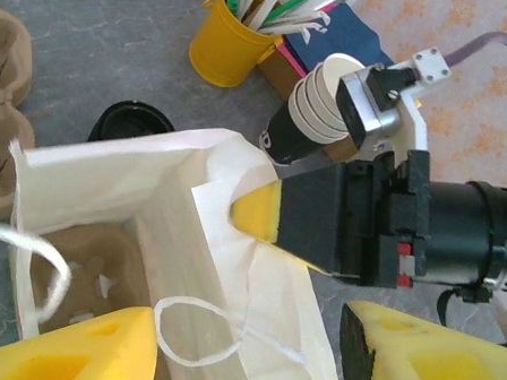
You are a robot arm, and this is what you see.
> I need the distance from the fingertips to the paper bag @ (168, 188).
A. 0.06 m
B. 0.03 m
C. 0.21 m
D. 0.11 m
C
